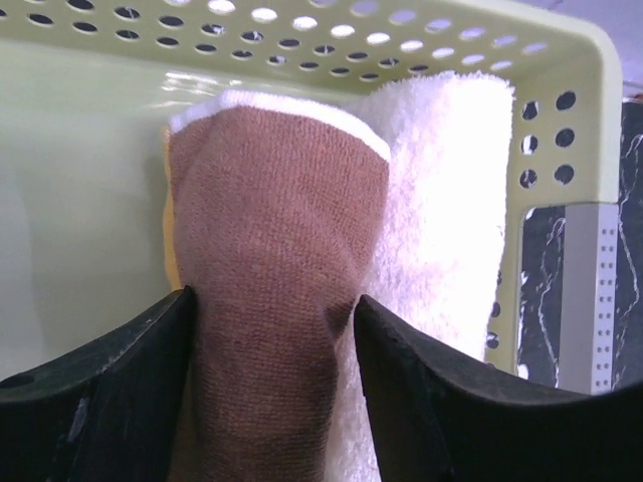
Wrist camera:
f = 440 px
Now find how far the surface at (x=72, y=462) is from the surface at (x=116, y=209). Reply in plain English.
Answer:
The direct distance between the surface at (x=116, y=209) and the surface at (x=72, y=462) works out to 13.1 centimeters.
Which is the more faraway one, the surface at (x=256, y=176) or the surface at (x=72, y=462)? Reply in plain English.
Answer:
For the surface at (x=256, y=176) versus the surface at (x=72, y=462), the deeper object is the surface at (x=256, y=176).
How far into the scene is the surface at (x=286, y=106), counting from the camera? Reply in plain English.
Answer:
The surface at (x=286, y=106) appears at a camera distance of 12.8 centimeters.
The surface at (x=332, y=194) from the surface at (x=286, y=106), distance? Reply in plain English.
Answer:
The surface at (x=286, y=106) lies at a distance from the surface at (x=332, y=194) of about 2.9 centimeters.
I'd like the distance from the camera to the surface at (x=116, y=209). Reply in plain English.
Answer:
From the viewpoint of this photo, the surface at (x=116, y=209) is 17.3 centimeters away.
How far off is the surface at (x=332, y=194) from whoever took this picture? Reply in plain English.
Answer:
The surface at (x=332, y=194) lies at roughly 13.0 centimeters from the camera.
How far away does the surface at (x=46, y=136) sit from the point where this was shot? Reply in plain English.
Answer:
From the viewpoint of this photo, the surface at (x=46, y=136) is 16.1 centimeters away.
Depth of the surface at (x=533, y=222) from the viewer? Reply in plain English.
Answer:
The range from the camera to the surface at (x=533, y=222) is 27.1 centimeters.
